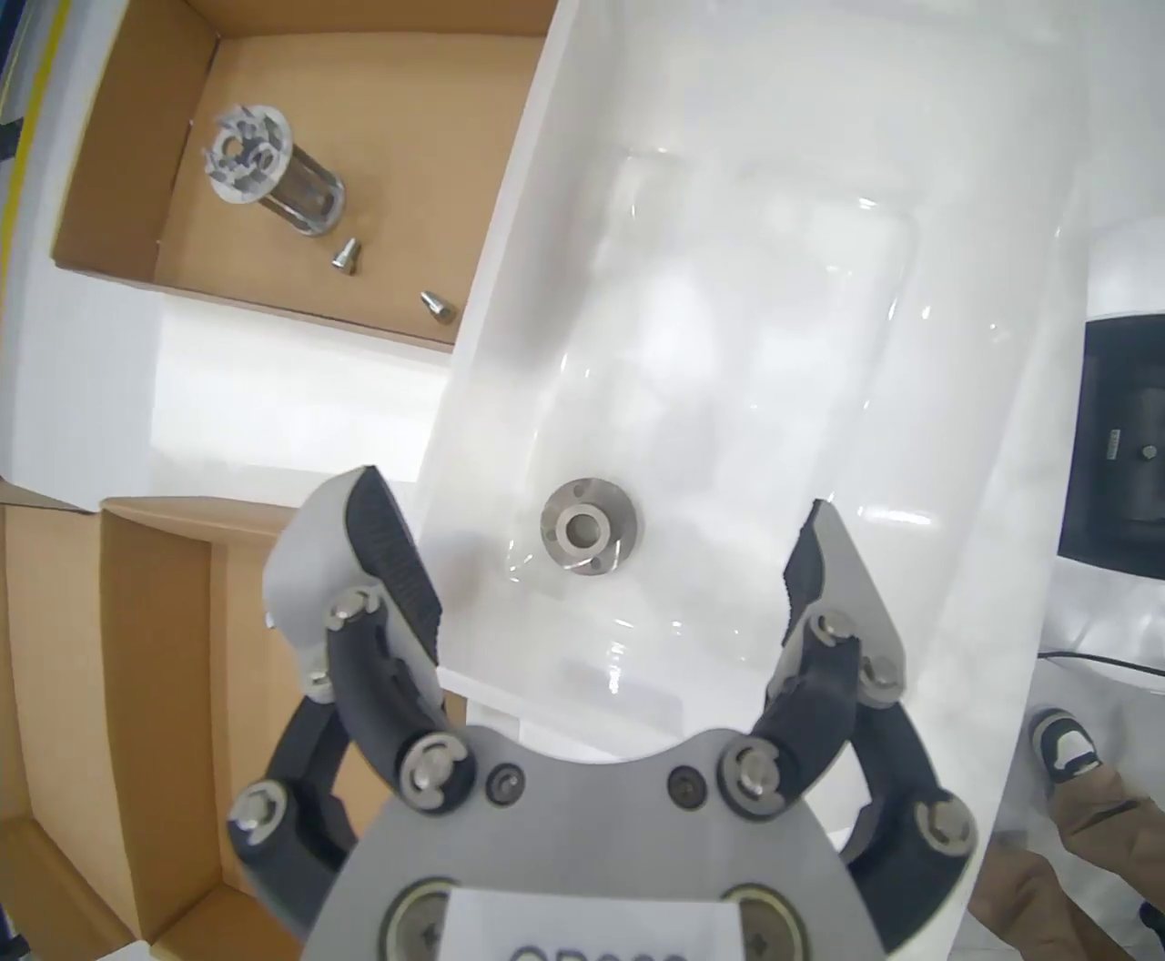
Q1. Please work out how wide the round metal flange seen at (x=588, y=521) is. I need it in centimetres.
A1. Approx. 5.4 cm.

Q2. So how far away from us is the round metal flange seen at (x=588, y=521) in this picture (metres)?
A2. Approx. 0.236 m.

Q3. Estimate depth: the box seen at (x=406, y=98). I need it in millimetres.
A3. Approx. 255 mm.

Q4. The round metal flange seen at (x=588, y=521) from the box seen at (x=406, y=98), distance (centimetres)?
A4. Approx. 28.2 cm.

